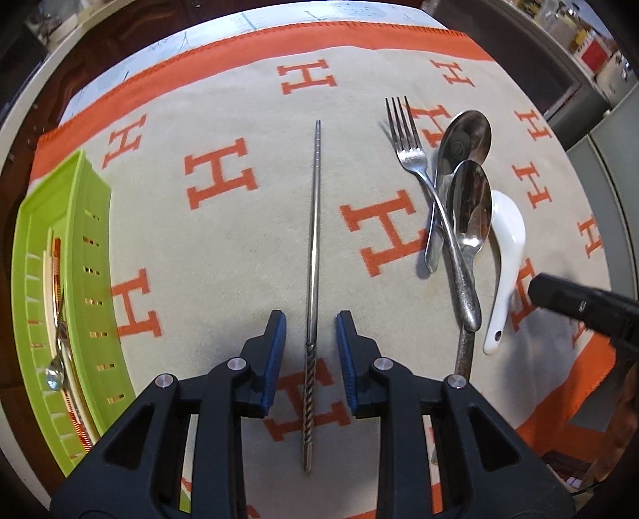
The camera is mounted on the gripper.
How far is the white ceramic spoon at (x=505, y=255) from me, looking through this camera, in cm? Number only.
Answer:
12.7
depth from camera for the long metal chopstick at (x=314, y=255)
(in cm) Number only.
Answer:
13.6
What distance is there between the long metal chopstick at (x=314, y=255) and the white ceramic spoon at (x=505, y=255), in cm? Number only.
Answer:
12.6
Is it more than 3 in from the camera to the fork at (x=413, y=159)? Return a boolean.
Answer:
True
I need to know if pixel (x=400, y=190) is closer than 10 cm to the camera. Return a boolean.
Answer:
False
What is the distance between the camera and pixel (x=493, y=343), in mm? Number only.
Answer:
122
